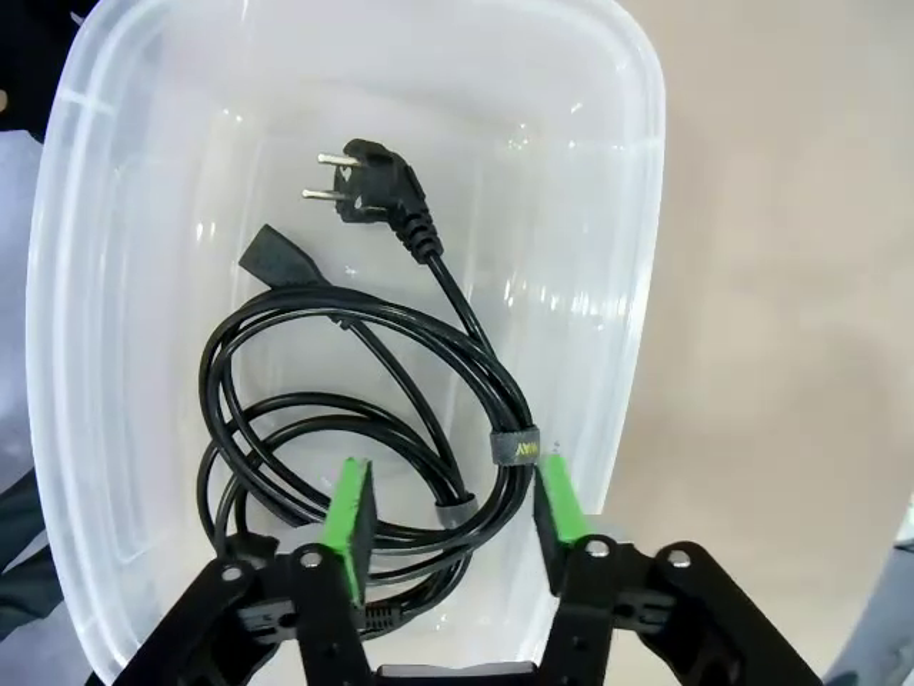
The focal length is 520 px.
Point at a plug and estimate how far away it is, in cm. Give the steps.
Pixel: (376, 186)
Edges: (370, 221), (404, 160)
Size in pixels = sqrt((404 - 370)**2 + (221 - 160)**2) = 70 px
Physical size ~ 2.9 cm
Distance from the camera = focal length * physical size / size in pixels = 520 * 2.9 / 70 = 21.5 cm
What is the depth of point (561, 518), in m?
0.118
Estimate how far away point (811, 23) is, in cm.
23.6
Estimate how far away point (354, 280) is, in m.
0.251
